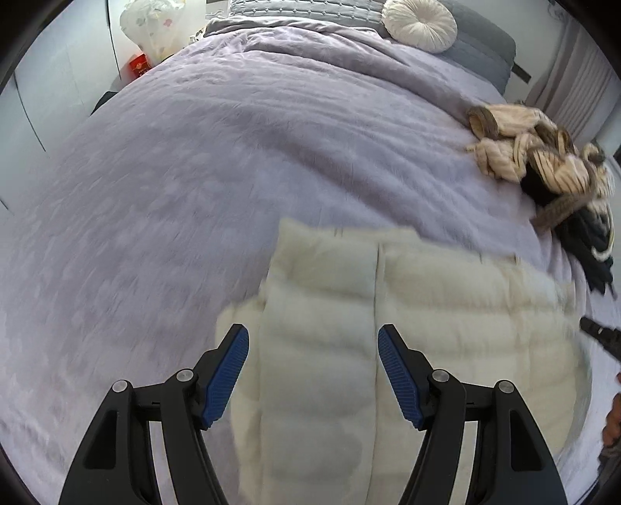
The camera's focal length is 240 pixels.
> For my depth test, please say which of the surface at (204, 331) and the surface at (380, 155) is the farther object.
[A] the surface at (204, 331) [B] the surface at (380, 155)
B
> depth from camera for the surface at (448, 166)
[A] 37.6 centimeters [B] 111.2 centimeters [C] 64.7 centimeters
A
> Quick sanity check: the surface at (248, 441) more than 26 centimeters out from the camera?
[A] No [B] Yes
A
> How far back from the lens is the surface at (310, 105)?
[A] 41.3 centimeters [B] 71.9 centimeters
A
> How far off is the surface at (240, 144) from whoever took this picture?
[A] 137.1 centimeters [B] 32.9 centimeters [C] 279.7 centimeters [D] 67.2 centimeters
B
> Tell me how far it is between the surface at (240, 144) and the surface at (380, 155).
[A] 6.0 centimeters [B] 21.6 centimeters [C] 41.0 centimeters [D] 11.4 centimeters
B
